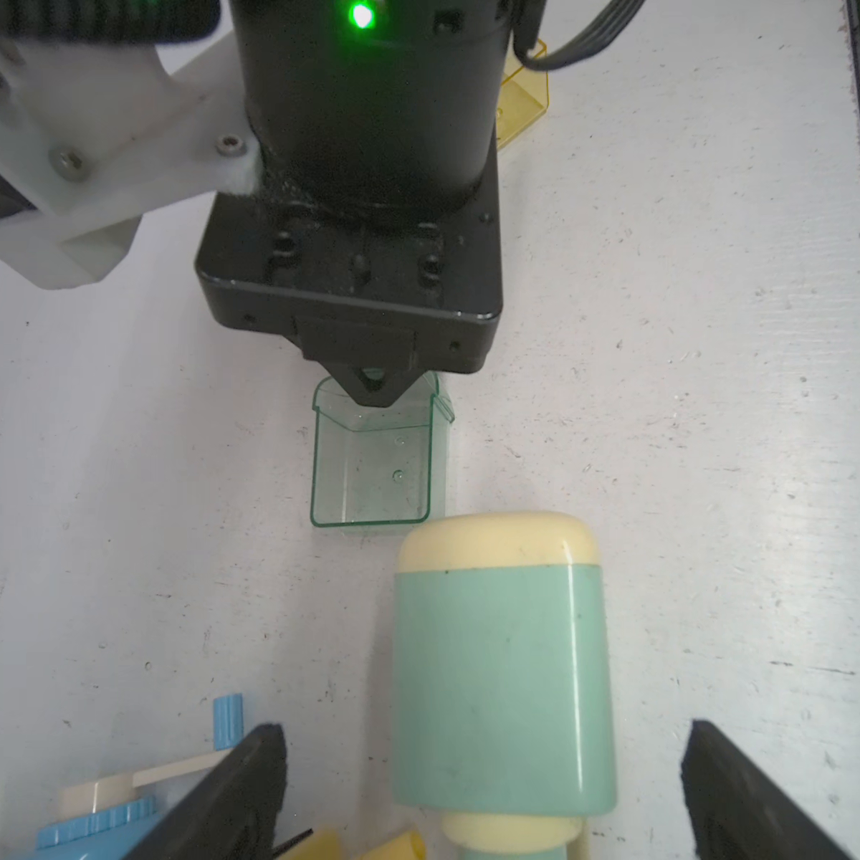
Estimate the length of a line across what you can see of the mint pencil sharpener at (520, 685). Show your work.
True size ≈ 5.6 cm
Endpoints: (392, 685), (610, 685)
Size in the image = 610 − 392 = 218 px
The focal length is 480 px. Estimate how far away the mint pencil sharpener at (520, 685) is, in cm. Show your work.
Distance = focal length × true size / size in the image = 480 × 5.6 / 218 = 12.3 cm
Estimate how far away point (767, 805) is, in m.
0.069
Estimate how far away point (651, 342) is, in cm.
20.8
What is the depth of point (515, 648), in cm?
12.0
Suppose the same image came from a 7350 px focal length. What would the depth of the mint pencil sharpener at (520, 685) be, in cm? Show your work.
Distance = focal length × true size / size in the image = 7350 × 5.6 / 218 = 188.8 cm
